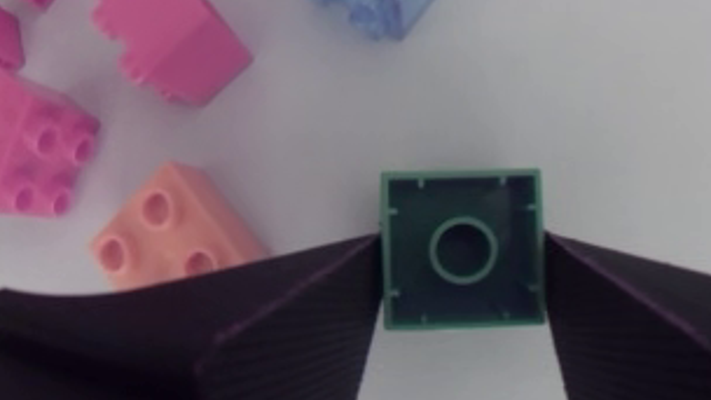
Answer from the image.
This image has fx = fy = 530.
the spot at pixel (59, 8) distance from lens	14.3 centimeters
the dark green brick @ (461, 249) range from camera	12.4 centimeters
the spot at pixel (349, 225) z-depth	12.7 centimeters
